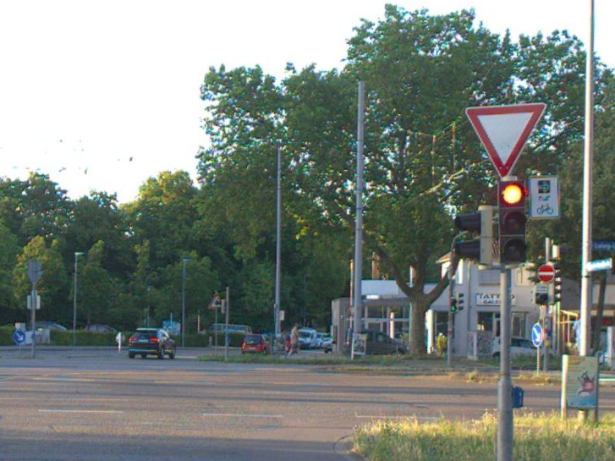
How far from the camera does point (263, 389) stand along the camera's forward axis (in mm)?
32069

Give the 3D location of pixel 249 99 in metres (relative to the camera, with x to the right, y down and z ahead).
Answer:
(-2.90, -6.13, 68.01)

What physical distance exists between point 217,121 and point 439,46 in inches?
455

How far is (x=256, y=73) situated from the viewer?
6985cm

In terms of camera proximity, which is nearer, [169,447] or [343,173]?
[169,447]

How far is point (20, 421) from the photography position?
2184 cm

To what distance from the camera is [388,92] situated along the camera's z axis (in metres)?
64.2

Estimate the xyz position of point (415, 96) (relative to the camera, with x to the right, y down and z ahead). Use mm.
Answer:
(5223, -6192, 68510)

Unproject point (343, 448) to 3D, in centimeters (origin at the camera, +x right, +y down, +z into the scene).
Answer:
(51, 296, 1944)

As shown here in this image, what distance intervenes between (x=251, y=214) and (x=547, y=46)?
16.8m

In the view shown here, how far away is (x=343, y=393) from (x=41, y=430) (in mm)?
12094

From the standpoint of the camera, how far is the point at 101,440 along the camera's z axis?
19.0 metres

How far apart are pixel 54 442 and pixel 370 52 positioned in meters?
49.3

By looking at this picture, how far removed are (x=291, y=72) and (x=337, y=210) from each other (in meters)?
7.27

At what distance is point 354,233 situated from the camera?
236 ft

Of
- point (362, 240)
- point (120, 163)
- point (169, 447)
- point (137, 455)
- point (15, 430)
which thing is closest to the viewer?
point (137, 455)

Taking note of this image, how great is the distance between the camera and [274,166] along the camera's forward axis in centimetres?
6732

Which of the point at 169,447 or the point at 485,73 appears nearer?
the point at 169,447

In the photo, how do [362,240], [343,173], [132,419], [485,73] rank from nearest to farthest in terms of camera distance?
[132,419], [362,240], [343,173], [485,73]

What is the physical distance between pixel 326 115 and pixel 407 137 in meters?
3.88

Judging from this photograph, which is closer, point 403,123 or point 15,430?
point 15,430

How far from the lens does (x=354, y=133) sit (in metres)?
66.8

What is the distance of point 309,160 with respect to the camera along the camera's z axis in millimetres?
65075
